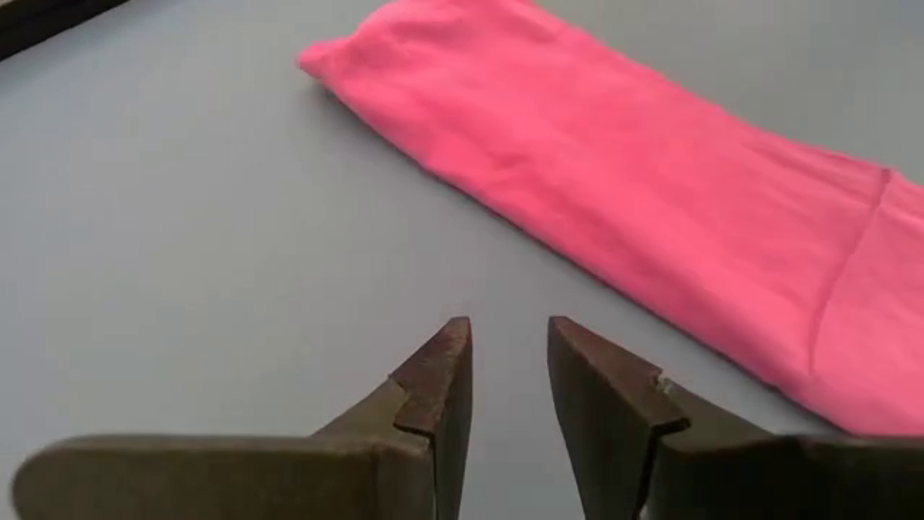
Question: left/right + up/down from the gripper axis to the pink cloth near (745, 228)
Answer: 10.4 cm to the right and 0.4 cm up.

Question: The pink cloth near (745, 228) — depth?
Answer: That's 19.0 cm.

